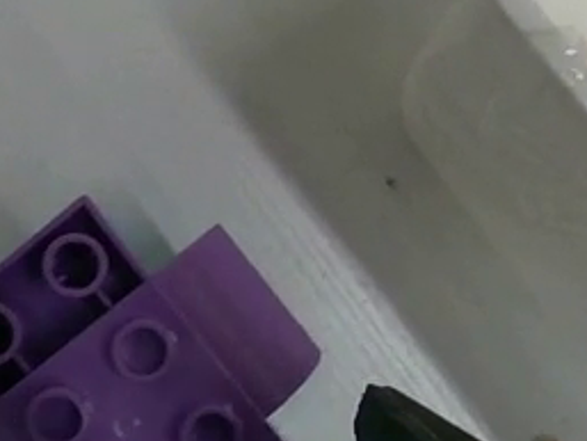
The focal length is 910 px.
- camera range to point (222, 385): 13.3 cm
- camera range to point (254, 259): 21.2 cm
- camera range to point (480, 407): 21.8 cm
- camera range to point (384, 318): 21.6 cm
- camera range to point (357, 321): 21.5 cm
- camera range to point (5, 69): 20.6 cm
